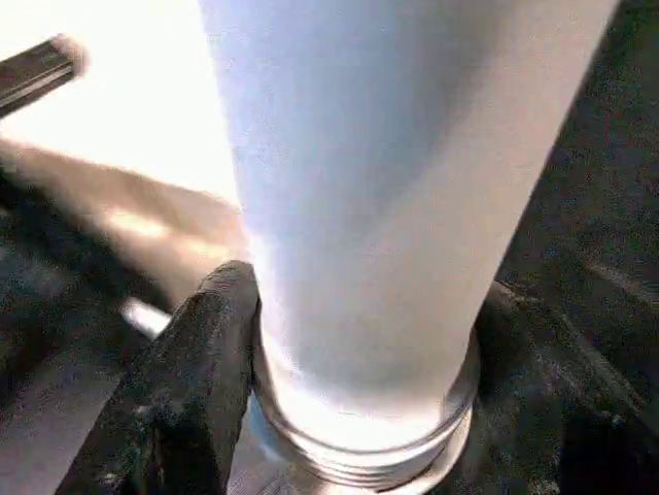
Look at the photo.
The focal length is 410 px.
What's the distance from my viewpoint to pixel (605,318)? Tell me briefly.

In camera coordinates, pixel (605,318) has a depth of 6.2 inches.

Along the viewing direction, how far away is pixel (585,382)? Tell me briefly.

Pixel (585,382) lies at roughly 2.6 inches from the camera.

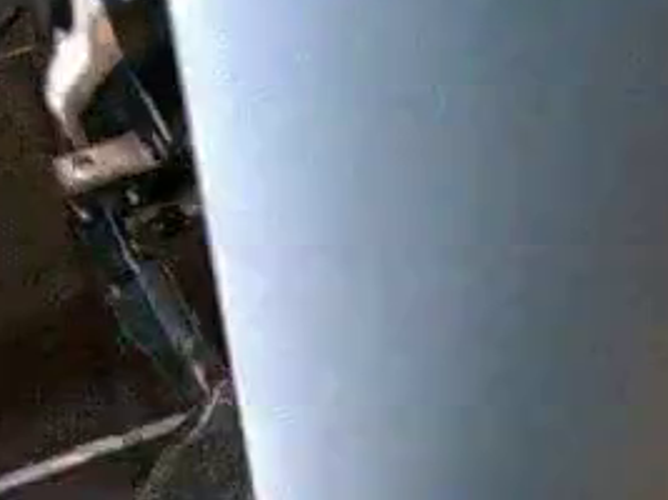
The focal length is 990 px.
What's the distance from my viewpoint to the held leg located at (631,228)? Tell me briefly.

In camera coordinates, the held leg located at (631,228) has a depth of 1.8 inches.

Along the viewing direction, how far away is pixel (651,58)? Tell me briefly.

Pixel (651,58) lies at roughly 1.7 inches from the camera.

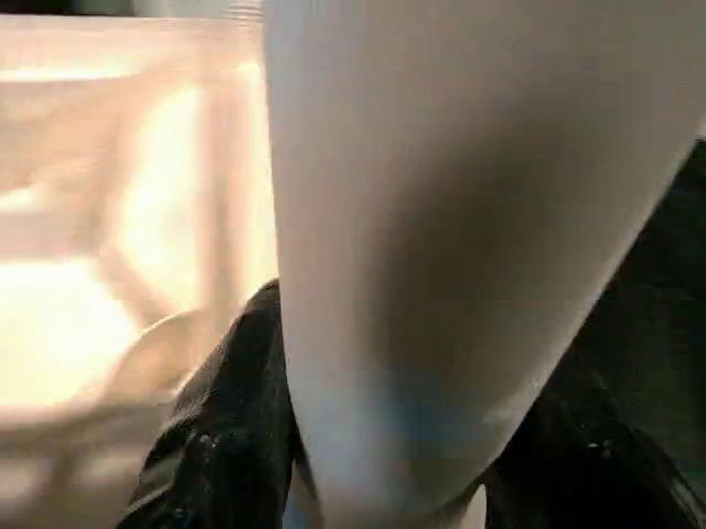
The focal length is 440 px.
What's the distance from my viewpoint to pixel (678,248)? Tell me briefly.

In camera coordinates, pixel (678,248) has a depth of 10.1 inches.

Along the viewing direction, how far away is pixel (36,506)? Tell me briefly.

Pixel (36,506) lies at roughly 5.8 inches from the camera.

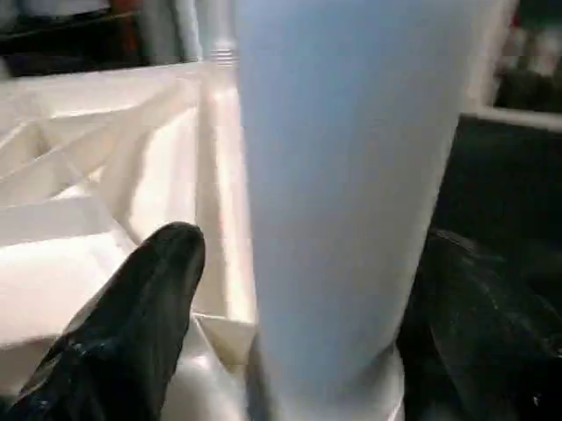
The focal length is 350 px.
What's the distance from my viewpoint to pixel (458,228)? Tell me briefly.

In camera coordinates, pixel (458,228) has a depth of 9.6 inches.

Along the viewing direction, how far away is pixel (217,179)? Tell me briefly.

Pixel (217,179) lies at roughly 11.2 inches from the camera.

